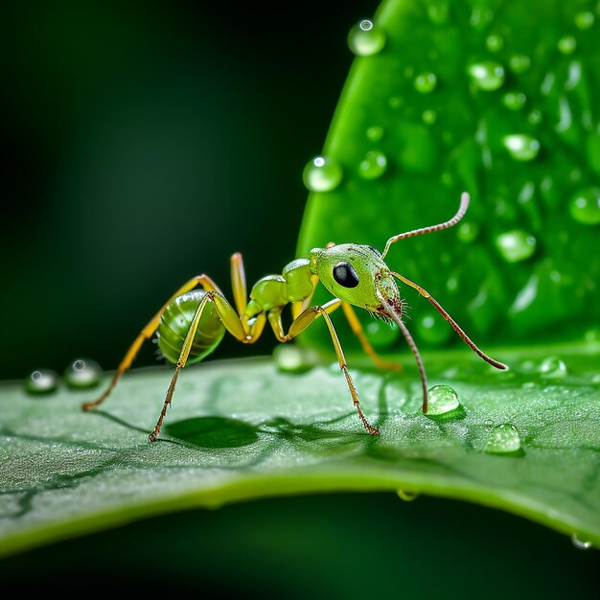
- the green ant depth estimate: 4.2 cm
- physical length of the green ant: 1.4 cm
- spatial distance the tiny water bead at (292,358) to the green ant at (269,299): 0.6 cm
